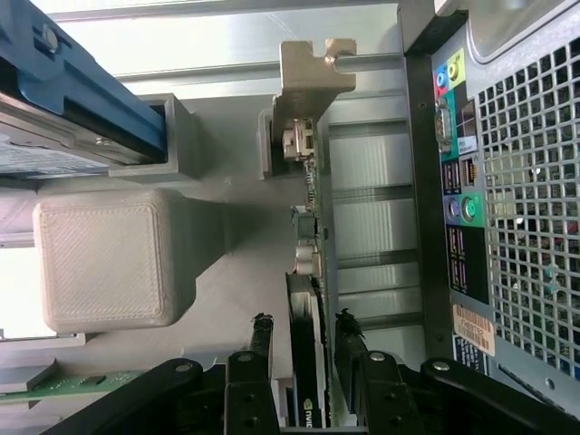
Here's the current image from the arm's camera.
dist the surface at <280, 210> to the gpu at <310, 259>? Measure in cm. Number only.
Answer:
7.6
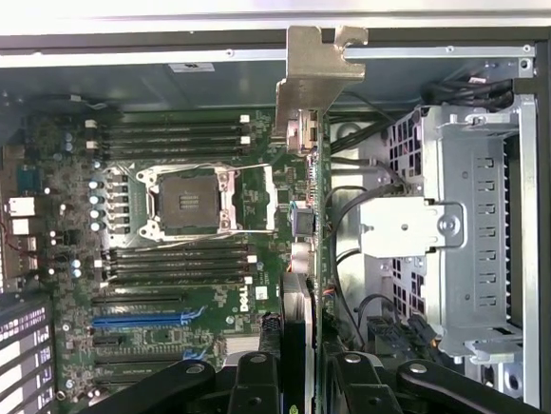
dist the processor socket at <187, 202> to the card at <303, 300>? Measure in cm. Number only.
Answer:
25.9
